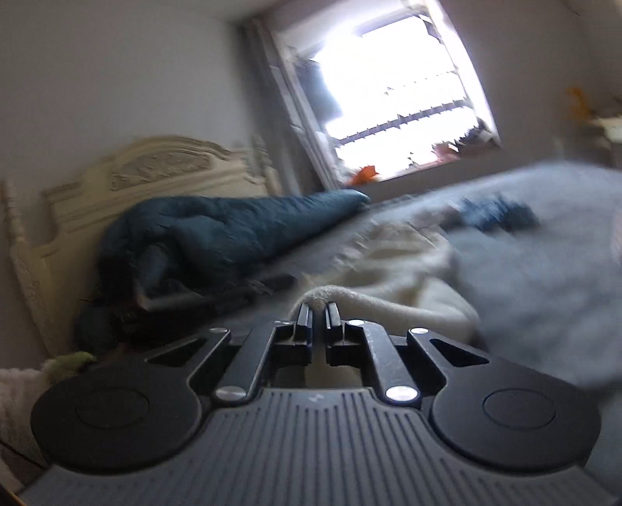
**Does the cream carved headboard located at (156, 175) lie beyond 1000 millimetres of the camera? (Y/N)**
Y

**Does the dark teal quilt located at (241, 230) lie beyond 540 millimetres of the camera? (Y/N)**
Y

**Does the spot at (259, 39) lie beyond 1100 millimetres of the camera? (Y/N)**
Y

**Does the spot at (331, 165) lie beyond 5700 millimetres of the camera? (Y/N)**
N

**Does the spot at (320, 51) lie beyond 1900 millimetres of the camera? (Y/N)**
Y

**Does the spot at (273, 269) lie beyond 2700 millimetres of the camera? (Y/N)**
N

